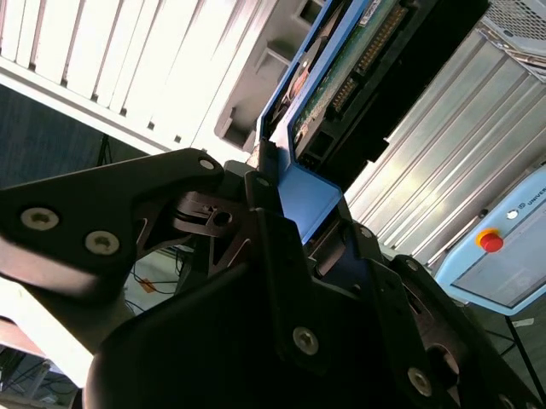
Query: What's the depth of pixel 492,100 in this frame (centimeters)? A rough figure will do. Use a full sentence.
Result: The z-distance from the camera to pixel 492,100 is 45 cm.
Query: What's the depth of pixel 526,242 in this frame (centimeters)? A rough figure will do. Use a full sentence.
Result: The z-distance from the camera to pixel 526,242 is 53 cm.
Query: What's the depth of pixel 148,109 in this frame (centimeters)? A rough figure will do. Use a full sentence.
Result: The z-distance from the camera to pixel 148,109 is 46 cm.
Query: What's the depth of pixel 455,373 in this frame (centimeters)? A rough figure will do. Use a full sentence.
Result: The z-distance from the camera to pixel 455,373 is 10 cm.
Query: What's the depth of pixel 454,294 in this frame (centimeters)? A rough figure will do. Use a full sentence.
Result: The z-distance from the camera to pixel 454,294 is 59 cm.
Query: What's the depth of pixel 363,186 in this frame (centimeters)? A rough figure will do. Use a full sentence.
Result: The z-distance from the camera to pixel 363,186 is 52 cm.
